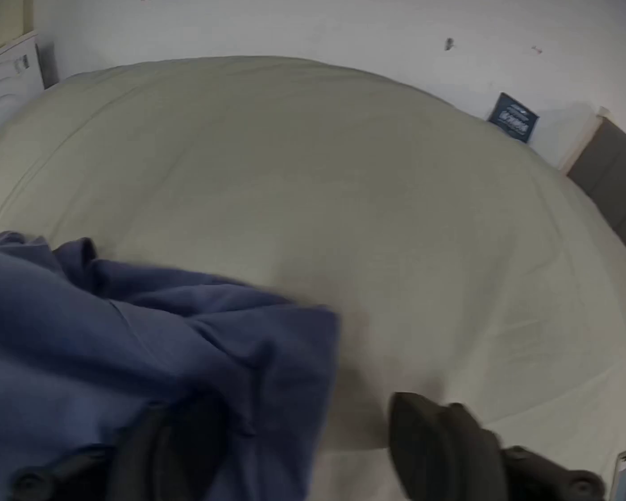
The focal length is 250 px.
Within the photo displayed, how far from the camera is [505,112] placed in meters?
0.59

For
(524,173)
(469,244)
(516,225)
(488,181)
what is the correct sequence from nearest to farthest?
(469,244) < (516,225) < (488,181) < (524,173)

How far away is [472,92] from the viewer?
0.58m

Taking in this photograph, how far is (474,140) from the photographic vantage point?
0.32 meters

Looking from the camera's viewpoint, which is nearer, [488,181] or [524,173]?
[488,181]

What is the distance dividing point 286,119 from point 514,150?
0.48 metres

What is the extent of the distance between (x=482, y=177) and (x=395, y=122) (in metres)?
0.12

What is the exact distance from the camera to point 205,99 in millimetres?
253

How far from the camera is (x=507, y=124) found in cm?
61.0

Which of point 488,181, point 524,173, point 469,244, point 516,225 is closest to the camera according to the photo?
point 469,244

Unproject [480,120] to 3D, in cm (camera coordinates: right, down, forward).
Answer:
(39.0, -32.1, 47.1)

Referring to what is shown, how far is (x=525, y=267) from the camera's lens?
162 millimetres

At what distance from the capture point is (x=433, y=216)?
17.6 centimetres

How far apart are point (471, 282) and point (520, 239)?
93mm

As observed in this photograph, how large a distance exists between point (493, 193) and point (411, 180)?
109 mm

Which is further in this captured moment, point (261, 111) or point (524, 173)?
point (524, 173)

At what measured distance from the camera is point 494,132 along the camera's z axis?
0.43 metres

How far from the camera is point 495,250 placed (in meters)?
0.17

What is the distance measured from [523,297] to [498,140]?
41.6 centimetres

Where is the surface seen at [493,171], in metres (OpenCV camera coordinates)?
(0.224, -0.106, 0.259)

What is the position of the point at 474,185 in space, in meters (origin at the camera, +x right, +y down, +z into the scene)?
(0.158, -0.069, 0.216)

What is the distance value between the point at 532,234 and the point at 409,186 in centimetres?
14.5
